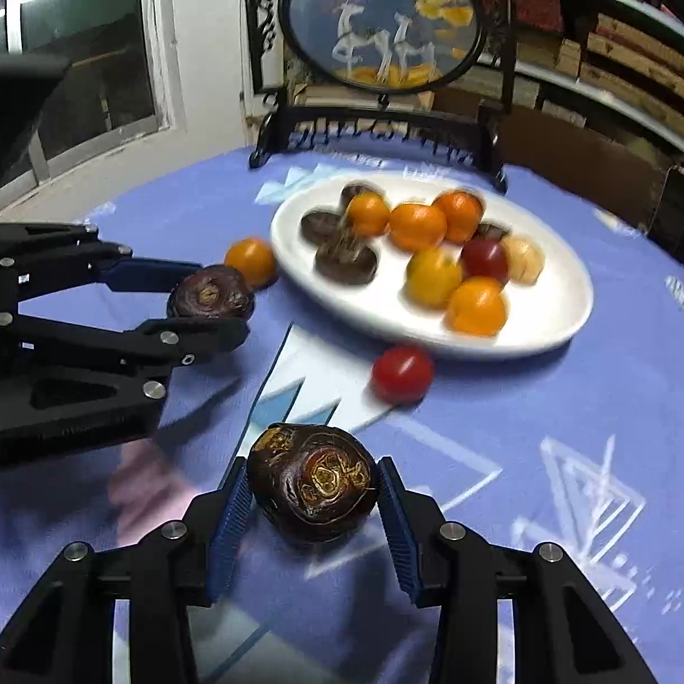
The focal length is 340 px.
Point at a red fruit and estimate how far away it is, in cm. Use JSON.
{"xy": [403, 370], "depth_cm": 16.1}
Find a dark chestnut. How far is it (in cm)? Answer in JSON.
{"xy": [314, 481], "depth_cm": 10.3}
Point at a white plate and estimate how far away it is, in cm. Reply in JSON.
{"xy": [546, 312], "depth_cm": 20.6}
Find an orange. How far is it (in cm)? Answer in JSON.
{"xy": [478, 310], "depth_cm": 17.4}
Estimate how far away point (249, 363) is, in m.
0.195
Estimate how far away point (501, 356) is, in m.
0.161
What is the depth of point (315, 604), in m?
0.113
